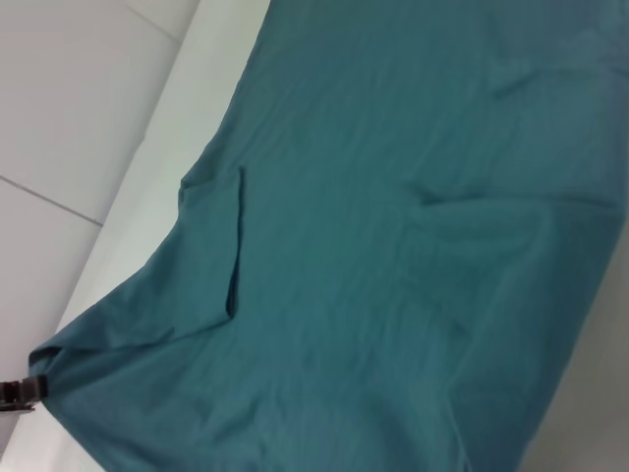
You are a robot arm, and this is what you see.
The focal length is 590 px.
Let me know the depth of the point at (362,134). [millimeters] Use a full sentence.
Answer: The range from the camera to the point at (362,134) is 439 mm.
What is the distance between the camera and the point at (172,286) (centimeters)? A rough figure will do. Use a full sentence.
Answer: The point at (172,286) is at a depth of 58 cm.
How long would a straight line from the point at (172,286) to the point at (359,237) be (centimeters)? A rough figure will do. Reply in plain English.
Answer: Straight-line distance, the point at (172,286) to the point at (359,237): 27 cm.
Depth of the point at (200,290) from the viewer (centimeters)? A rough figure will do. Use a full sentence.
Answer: The depth of the point at (200,290) is 53 cm.
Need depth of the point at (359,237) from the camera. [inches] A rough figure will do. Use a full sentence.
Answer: The depth of the point at (359,237) is 15 in.
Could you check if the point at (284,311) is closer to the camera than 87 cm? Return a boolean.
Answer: true
